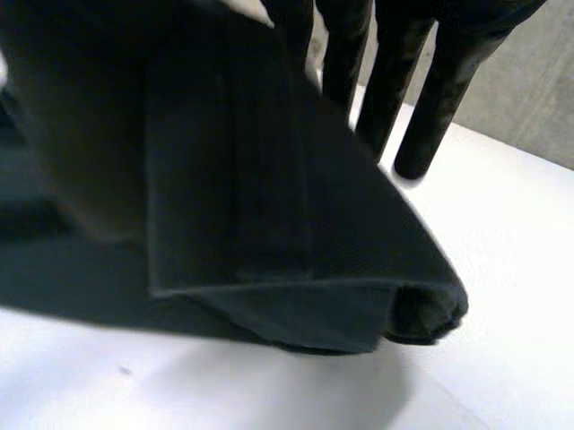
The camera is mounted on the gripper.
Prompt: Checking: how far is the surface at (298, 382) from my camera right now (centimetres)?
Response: 19.1 centimetres

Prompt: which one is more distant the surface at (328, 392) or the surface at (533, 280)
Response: the surface at (533, 280)

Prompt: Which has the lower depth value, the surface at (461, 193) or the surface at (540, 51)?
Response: the surface at (461, 193)

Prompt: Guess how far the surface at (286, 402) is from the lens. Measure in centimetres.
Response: 18.1 centimetres

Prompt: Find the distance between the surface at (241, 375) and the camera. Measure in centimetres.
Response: 18.9 centimetres

